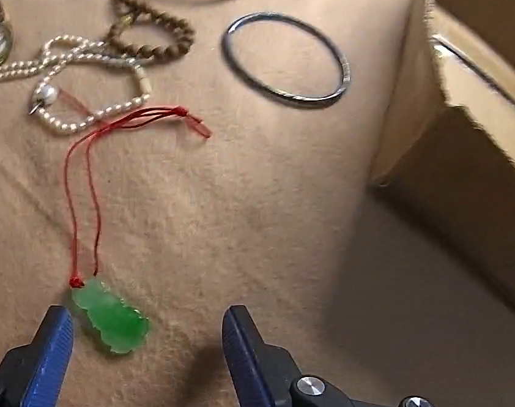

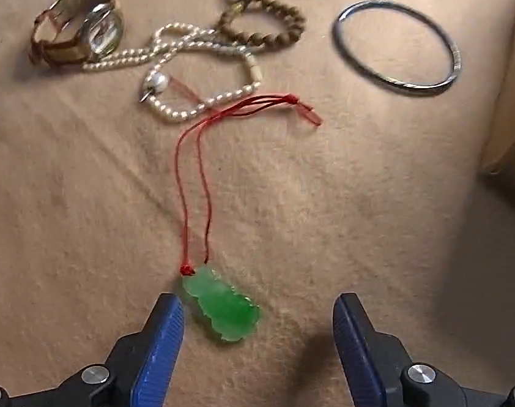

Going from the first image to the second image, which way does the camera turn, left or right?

left

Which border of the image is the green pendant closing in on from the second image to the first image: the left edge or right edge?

left edge

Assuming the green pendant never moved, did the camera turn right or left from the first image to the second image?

left

